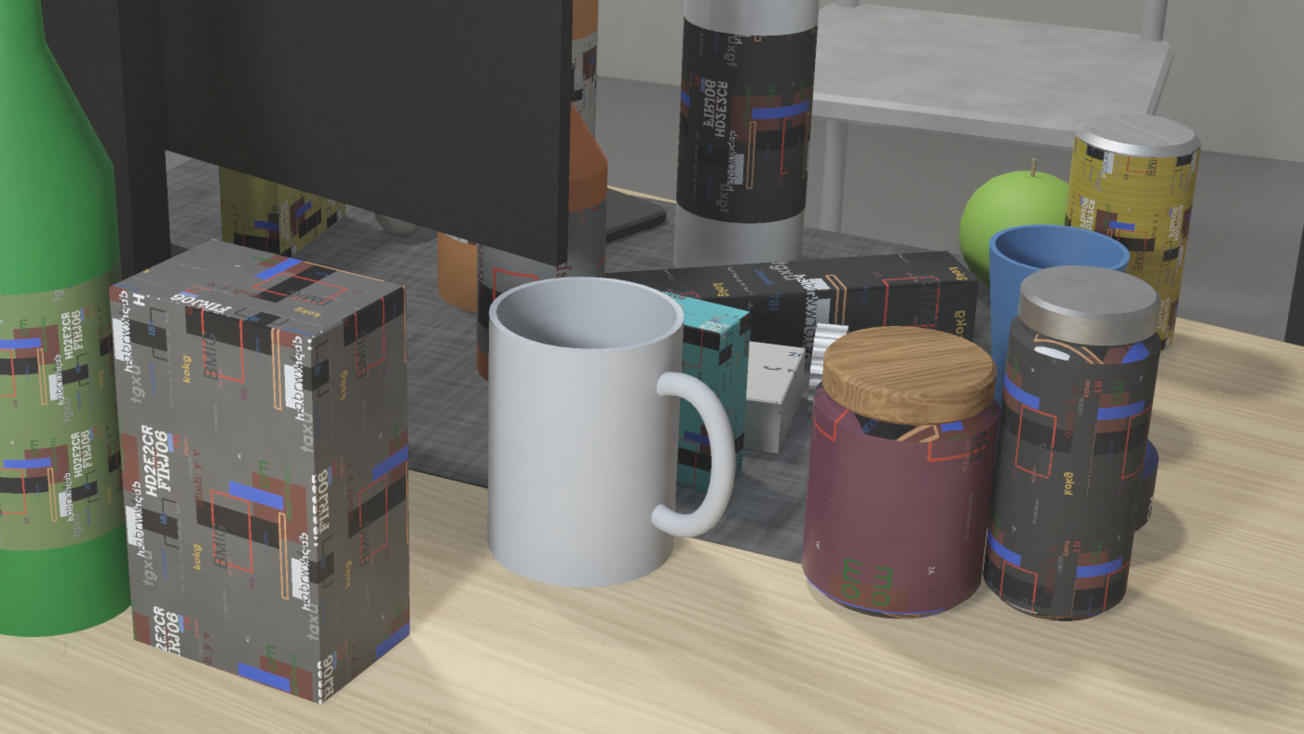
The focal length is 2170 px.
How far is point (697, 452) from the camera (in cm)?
101.1
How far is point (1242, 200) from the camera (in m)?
3.519
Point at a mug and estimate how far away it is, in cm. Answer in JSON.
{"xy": [592, 431], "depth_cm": 90.4}
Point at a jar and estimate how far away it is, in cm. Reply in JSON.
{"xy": [900, 471], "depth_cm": 88.4}
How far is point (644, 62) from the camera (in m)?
4.003
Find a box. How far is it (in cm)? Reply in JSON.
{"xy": [264, 464], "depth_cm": 81.3}
